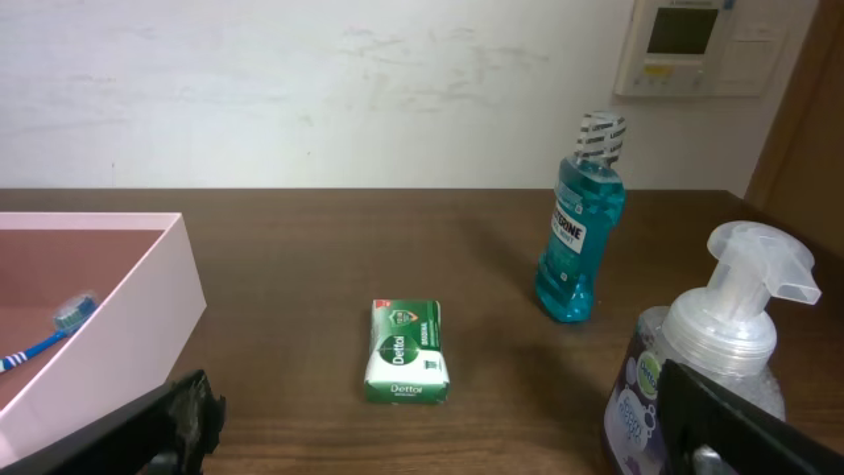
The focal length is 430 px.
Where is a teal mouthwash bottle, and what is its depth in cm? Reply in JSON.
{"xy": [590, 189], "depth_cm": 32.8}
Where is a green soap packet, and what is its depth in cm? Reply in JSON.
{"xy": [405, 378], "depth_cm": 28.5}
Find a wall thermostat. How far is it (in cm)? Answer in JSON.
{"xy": [704, 44], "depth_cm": 56.1}
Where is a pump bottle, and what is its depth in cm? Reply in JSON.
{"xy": [714, 334], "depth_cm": 19.2}
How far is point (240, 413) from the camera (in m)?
0.285
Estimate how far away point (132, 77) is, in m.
0.529
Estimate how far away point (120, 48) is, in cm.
51.2
